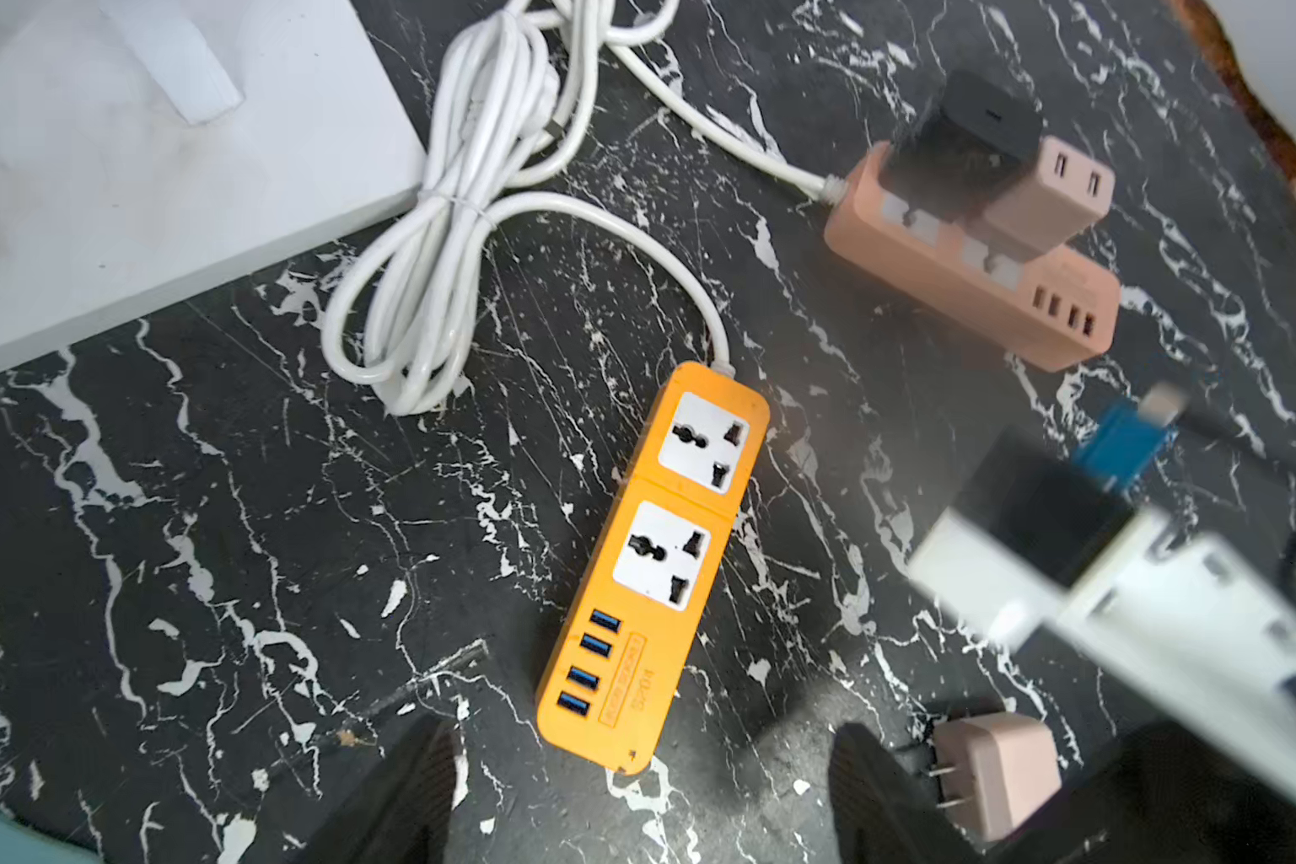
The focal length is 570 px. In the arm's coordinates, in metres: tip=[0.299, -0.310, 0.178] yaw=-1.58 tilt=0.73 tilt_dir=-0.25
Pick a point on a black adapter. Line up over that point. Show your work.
Black adapter: pixel (964, 146)
Where the gripper would land: (577, 656)
Error right in the picture ≈ 0.158 m
Error up in the picture ≈ 0.200 m
Picture right, in the arm's axes = (cos(yaw), sin(yaw)) = (cos(-1.58), sin(-1.58)) = (-0.009, -1.000)
Picture up, in the arm's axes = (-sin(yaw), cos(yaw)) = (1.000, -0.009)
Move = error right · picture right + error up · picture up = 0.158 · (-0.009, -1.000) + 0.200 · (1.000, -0.009) = (0.199, -0.160) m
Target = tip + move = (0.299, -0.310) + (0.199, -0.160) = (0.498, -0.470) m
Distance to move = √(0.199² + (-0.160)²) = 0.255 m
Lined up before the move (within 0.02 m)? 0.255 ≥ 0.02, so no
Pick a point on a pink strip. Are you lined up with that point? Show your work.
Pink strip: pixel (976, 264)
Where the gripper would land: (577, 656)
Error right in the picture ≈ 0.197 m
Error up in the picture ≈ 0.175 m
Picture right, in the arm's axes = (cos(yaw), sin(yaw)) = (cos(-1.58), sin(-1.58)) = (-0.009, -1.000)
Picture up, in the arm's axes = (-sin(yaw), cos(yaw)) = (1.000, -0.009)
Move = error right · picture right + error up · picture up = 0.197 · (-0.009, -1.000) + 0.175 · (1.000, -0.009) = (0.173, -0.199) m
Target = tip + move = (0.299, -0.310) + (0.173, -0.199) = (0.472, -0.509) m
Distance to move = √(0.173² + (-0.199)²) = 0.264 m
Lined up (within 0.02 m)? 0.264 ≥ 0.02, so no
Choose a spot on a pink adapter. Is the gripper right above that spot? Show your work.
Pink adapter: pixel (1051, 197)
Where the gripper would land: (577, 656)
Error right in the picture ≈ 0.201 m
Error up in the picture ≈ 0.183 m
Picture right, in the arm's axes = (cos(yaw), sin(yaw)) = (cos(-1.58), sin(-1.58)) = (-0.009, -1.000)
Picture up, in the arm's axes = (-sin(yaw), cos(yaw)) = (1.000, -0.009)
Move = error right · picture right + error up · picture up = 0.201 · (-0.009, -1.000) + 0.183 · (1.000, -0.009) = (0.181, -0.203) m
Target = tip + move = (0.299, -0.310) + (0.181, -0.203) = (0.480, -0.513) m
Distance to move = √(0.181² + (-0.203)²) = 0.272 m
Lined up (within 0.02 m)? 0.272 ≥ 0.02, so no
